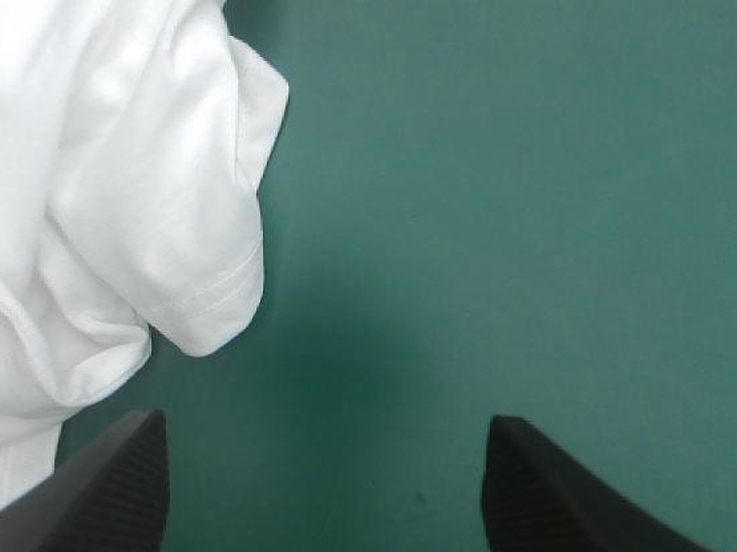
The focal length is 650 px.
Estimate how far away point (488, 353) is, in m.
0.254
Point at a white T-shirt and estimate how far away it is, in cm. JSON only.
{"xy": [84, 139], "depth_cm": 23.5}
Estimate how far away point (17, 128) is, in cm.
22.4
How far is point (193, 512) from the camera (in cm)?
25.2
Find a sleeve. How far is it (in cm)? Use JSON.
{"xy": [160, 208], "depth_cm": 23.6}
